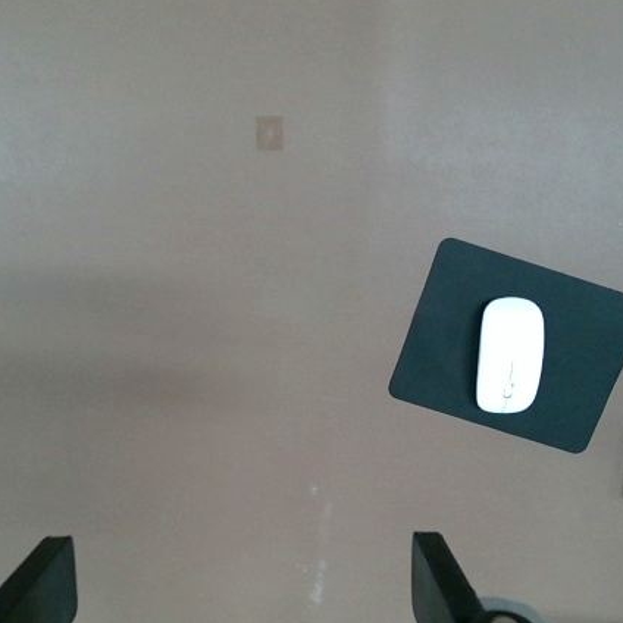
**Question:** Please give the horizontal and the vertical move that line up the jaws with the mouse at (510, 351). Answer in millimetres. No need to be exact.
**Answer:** Right: 218 millimetres, up: 11 millimetres

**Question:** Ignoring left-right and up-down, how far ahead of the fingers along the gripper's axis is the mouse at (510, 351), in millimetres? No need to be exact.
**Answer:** About 358 millimetres

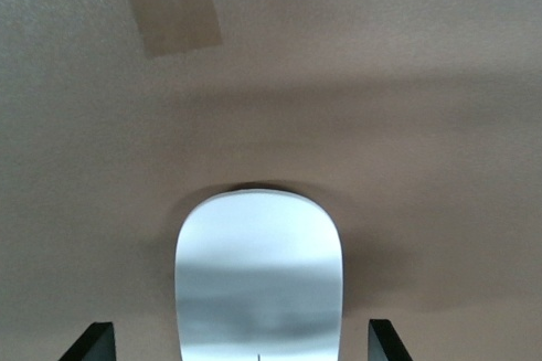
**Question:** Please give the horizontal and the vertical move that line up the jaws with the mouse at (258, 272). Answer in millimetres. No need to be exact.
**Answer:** Right: 6 millimetres, up: 27 millimetres

